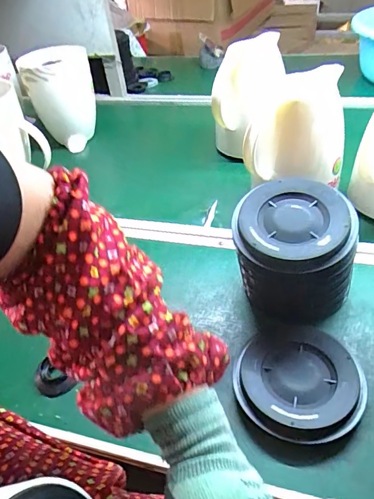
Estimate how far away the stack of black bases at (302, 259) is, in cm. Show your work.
Opposite edges: (294, 178), (294, 320)
Real size ≈ 18.6 cm
Size in pixels = 320 - 178 = 142 px
Focal length ≈ 400 px
Distance = focal length * real size / size in pixels = 400 * 18.6 / 142 = 52.4 cm
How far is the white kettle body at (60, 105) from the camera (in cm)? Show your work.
Opposite edges: (46, 47), (81, 151)
Real size ≈ 24.2 cm
Size in pixels = sqrt((81 - 46)^2 + (151 - 47)^2) = 110 px
Distance = focal length * real size / size in pixels = 400 * 24.2 / 110 = 88.0 cm
